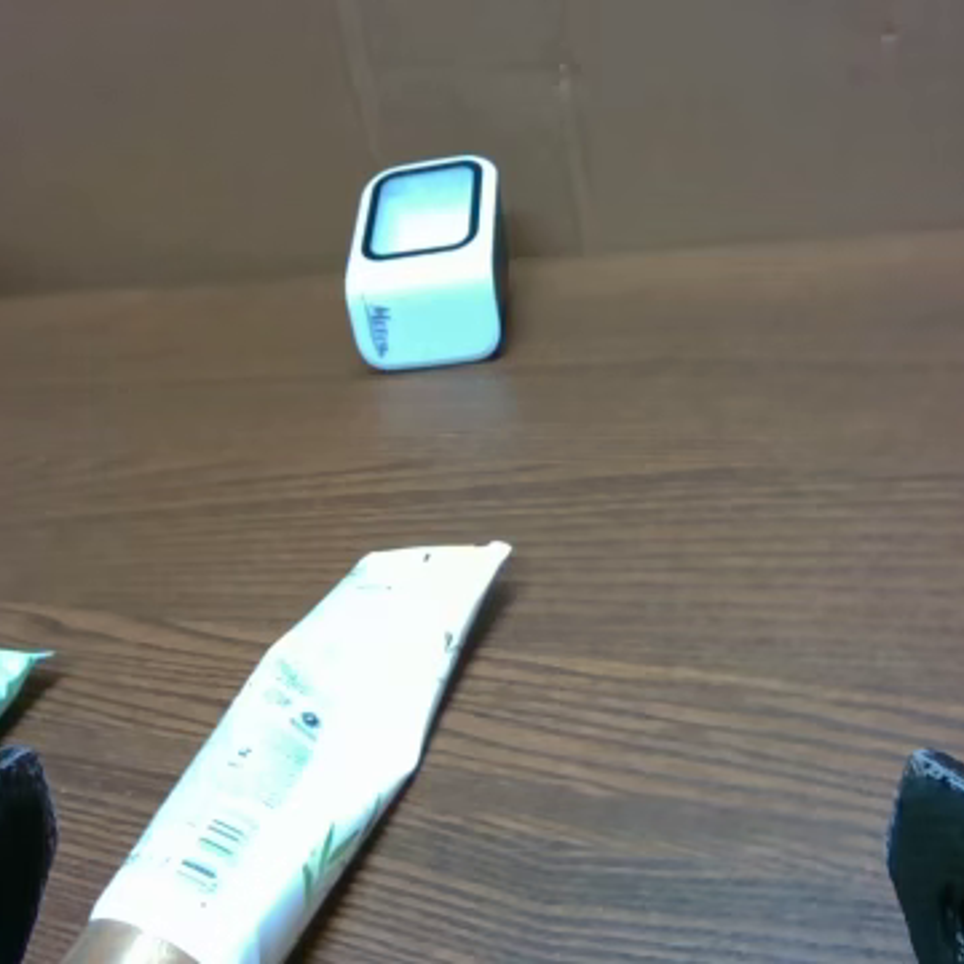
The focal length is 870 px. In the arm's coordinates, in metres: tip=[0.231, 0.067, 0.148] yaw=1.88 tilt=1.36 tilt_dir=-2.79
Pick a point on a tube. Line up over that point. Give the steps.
Tube: pixel (303, 764)
Spot straight below the gripper: below the picture
Gap right in the picture ~ -0.079 m
Gap up in the picture ~ 0.109 m
Picture right, in the arm's axes = (cos(yaw), sin(yaw)) = (cos(1.88), sin(1.88)) = (-0.304, 0.953)
Picture up, in the arm's axes = (-sin(yaw), cos(yaw)) = (-0.953, -0.304)
Move = gap right * picture right + gap up * picture up = -0.079 * (-0.304, 0.953) + 0.109 * (-0.953, -0.304) = (-0.080, -0.108) m
Target = tip + move = (0.231, 0.067) + (-0.080, -0.108) = (0.151, -0.041) m
Length of the move = sqrt((-0.080)**2 + (-0.108)**2) = 0.134 m
Lined up to begin with (within 0.02 m)? 0.134 >= 0.02, so no
